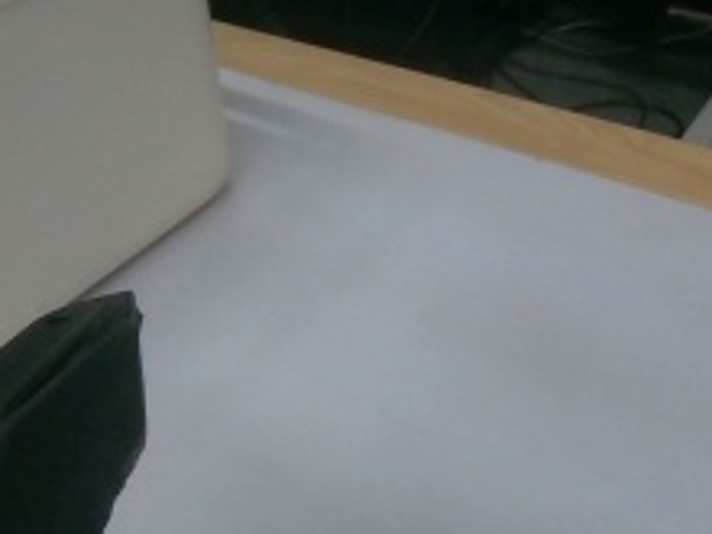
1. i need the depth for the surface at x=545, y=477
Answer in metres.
Roughly 0.261 metres.
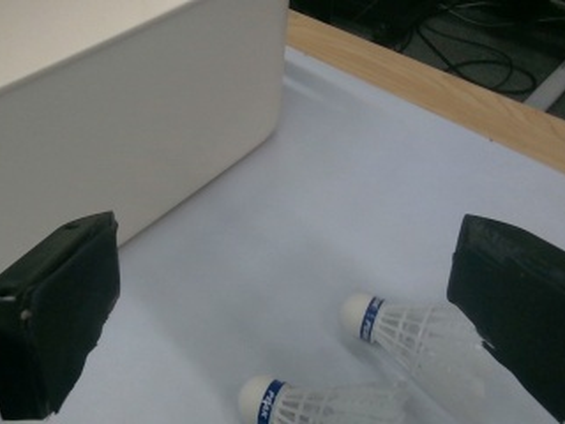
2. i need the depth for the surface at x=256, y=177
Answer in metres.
Roughly 0.308 metres.
